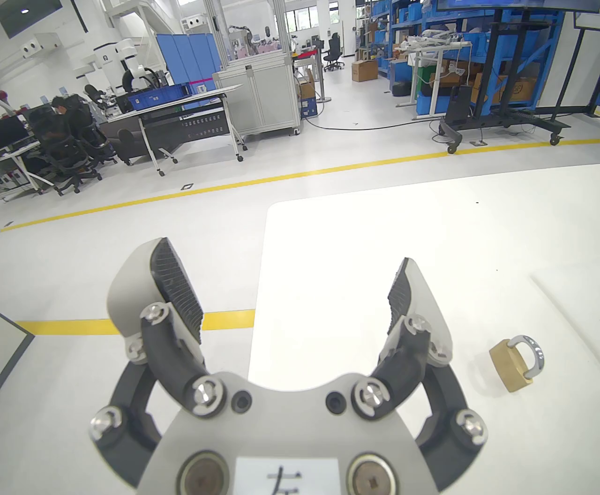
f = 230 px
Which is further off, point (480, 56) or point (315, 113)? Point (315, 113)
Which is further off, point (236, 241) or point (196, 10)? Point (196, 10)
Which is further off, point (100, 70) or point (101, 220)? Point (100, 70)
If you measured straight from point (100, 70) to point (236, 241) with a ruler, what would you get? About 3.99 m
